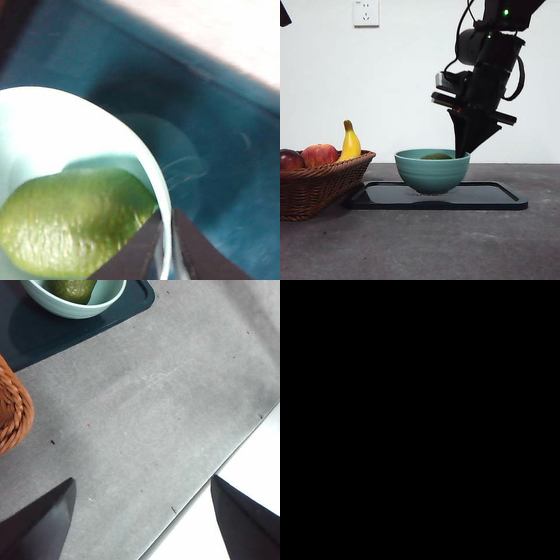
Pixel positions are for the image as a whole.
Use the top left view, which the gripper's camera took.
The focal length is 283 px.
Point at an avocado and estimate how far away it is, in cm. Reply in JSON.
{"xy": [74, 220], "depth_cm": 11.9}
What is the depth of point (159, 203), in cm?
10.9
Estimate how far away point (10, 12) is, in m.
0.20
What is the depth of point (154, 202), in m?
0.14
